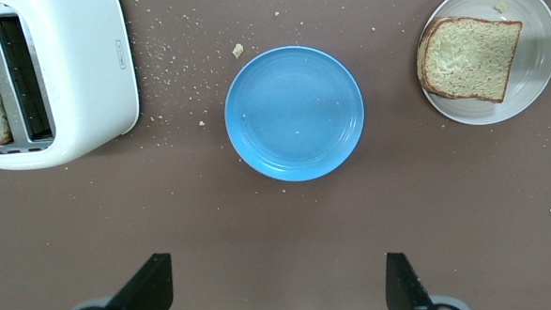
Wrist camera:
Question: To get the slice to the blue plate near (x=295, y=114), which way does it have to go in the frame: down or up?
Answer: down

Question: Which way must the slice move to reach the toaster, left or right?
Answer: left

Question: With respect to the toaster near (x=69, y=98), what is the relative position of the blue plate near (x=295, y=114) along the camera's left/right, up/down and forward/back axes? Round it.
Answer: 23 cm to the right, 1 cm down and 16 cm forward

